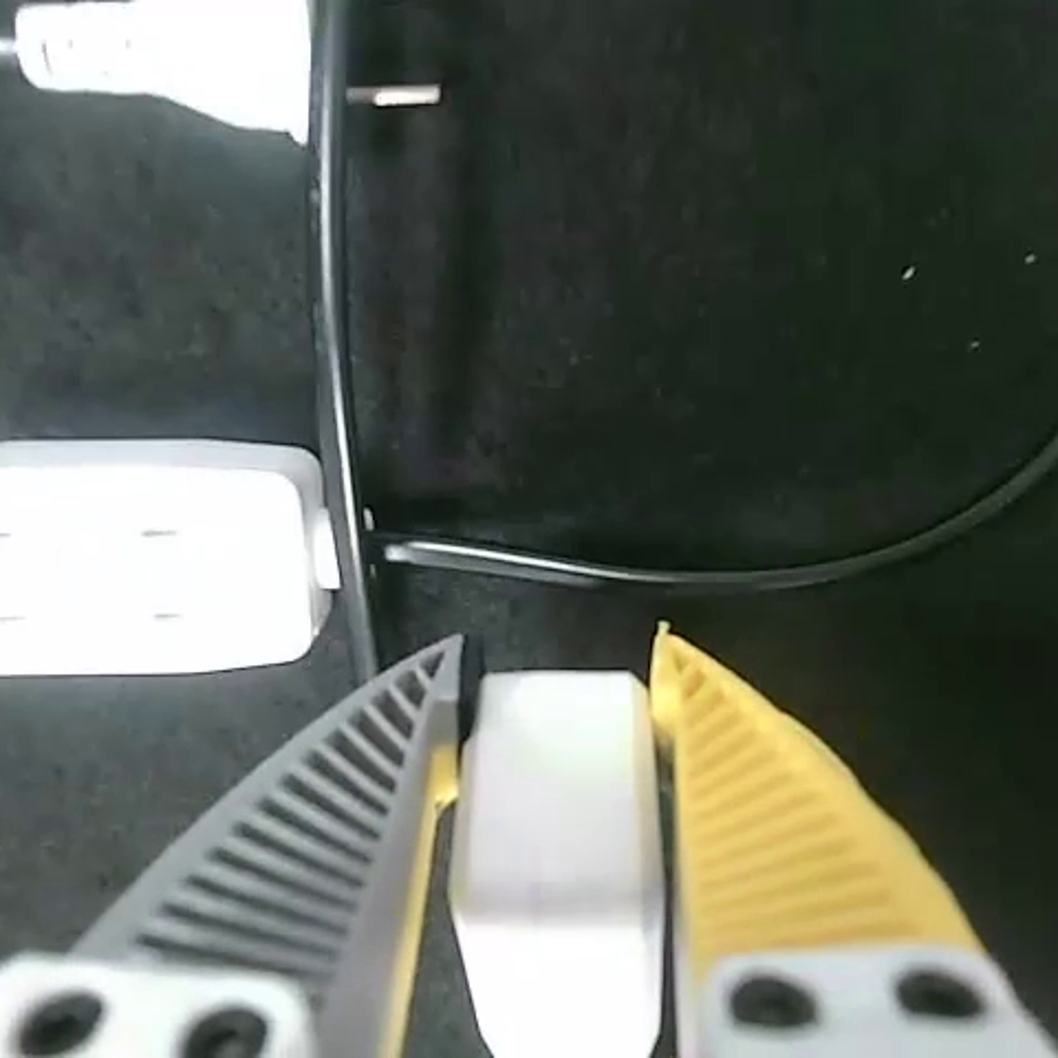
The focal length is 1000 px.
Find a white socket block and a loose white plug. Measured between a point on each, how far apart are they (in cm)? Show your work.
White socket block: at (124, 558), depth ≈ 13.5 cm
Loose white plug: at (181, 54), depth ≈ 12.5 cm
Gap across the image ≈ 6.4 cm
Depth gap = 13.5 − 12.5 = 1.0 cm
Straight-line distance = √(gap across the image² + depth gap²) = √(6.4² + 1.0²) = 6.5 cm
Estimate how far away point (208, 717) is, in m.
0.161
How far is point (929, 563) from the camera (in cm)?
15.2
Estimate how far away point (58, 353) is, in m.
0.147
